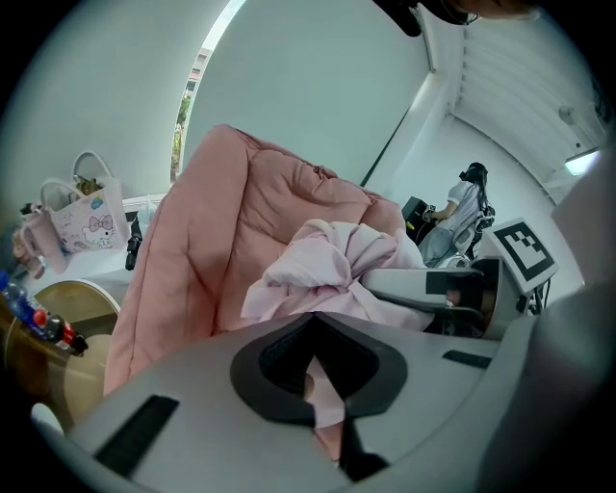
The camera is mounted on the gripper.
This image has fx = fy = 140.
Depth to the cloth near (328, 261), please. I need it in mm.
126 mm
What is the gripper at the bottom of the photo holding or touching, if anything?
Its black tips appear to be touching or holding a light pink cloth.
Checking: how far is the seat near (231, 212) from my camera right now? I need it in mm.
313 mm
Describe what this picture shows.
A wide-angle view from a gripper shows a light pink cloth on a padded pink chair, with another gripper bearing a black-and-white marker on the right, a white bag and bottles on the left, and a person seated in the background.
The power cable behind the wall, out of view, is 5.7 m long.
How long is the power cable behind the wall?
5.7 m
